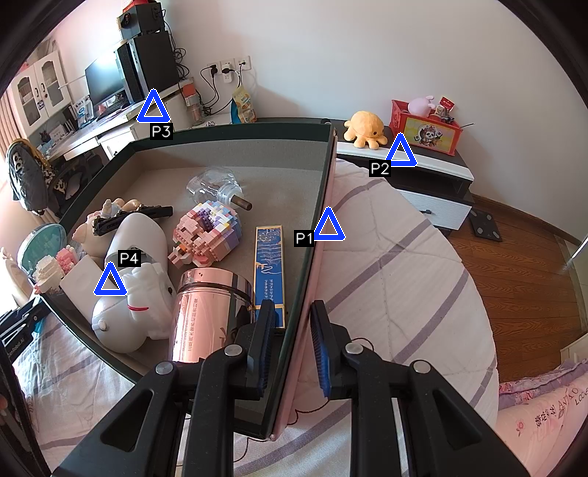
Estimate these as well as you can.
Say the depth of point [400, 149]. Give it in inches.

33.0

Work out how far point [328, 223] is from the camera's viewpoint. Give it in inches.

7.4

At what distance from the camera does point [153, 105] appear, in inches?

30.9

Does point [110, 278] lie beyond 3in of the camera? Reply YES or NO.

YES

